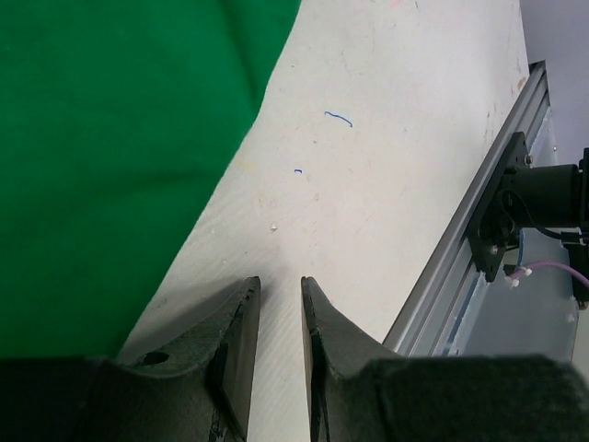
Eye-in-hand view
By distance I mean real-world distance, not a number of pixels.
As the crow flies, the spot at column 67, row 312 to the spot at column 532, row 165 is 55 cm.
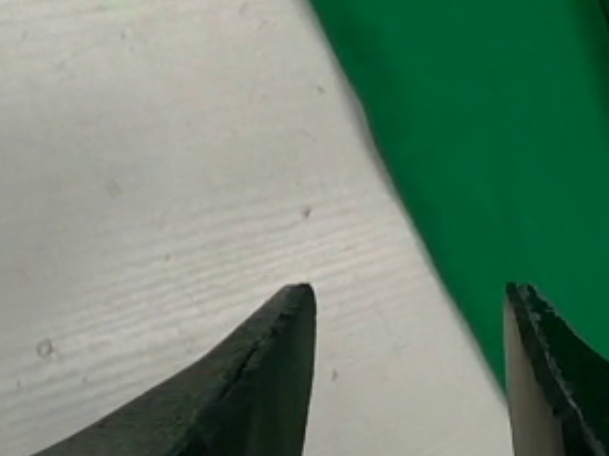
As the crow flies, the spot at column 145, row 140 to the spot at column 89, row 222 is 3 cm.
